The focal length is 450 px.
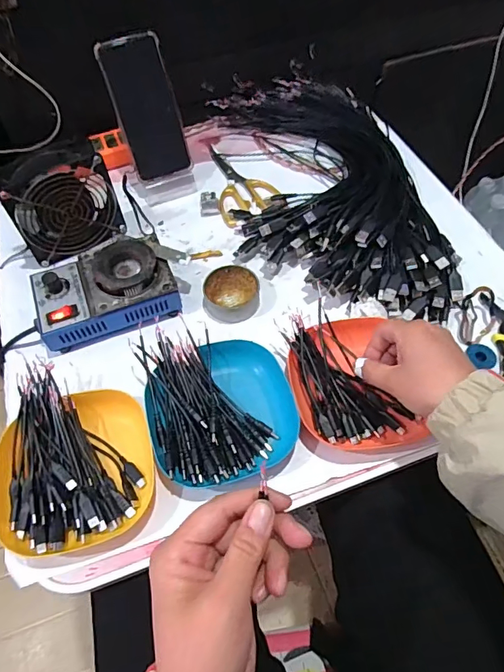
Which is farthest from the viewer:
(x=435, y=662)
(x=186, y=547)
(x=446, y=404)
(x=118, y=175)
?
(x=118, y=175)

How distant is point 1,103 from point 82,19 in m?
0.156

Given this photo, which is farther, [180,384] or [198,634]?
[180,384]

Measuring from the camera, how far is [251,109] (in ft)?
2.305

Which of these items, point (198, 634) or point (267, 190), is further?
point (267, 190)

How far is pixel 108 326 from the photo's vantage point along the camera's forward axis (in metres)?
0.490

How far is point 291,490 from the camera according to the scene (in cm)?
41.2

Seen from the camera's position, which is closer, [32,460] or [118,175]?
[32,460]

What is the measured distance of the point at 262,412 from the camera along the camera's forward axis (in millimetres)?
449

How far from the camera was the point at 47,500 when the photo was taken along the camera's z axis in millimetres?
389

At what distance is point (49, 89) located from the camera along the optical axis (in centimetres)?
59.5

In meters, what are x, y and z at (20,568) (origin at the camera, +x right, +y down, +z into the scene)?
(-0.197, 0.197, 0.385)

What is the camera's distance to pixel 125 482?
41.6cm

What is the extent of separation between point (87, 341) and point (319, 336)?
0.251 meters

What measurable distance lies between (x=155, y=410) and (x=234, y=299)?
0.169 metres

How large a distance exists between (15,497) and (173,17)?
0.699m

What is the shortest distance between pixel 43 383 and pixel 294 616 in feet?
2.087

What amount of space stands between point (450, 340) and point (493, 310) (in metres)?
0.171

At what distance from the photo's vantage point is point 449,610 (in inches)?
15.22

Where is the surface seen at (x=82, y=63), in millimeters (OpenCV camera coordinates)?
(-232, -374, 622)

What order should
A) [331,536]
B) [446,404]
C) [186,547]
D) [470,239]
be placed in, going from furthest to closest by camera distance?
[470,239], [331,536], [446,404], [186,547]

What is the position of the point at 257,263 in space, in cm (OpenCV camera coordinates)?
(0.7, -9.1, 56.9)

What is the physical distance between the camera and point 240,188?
632 millimetres
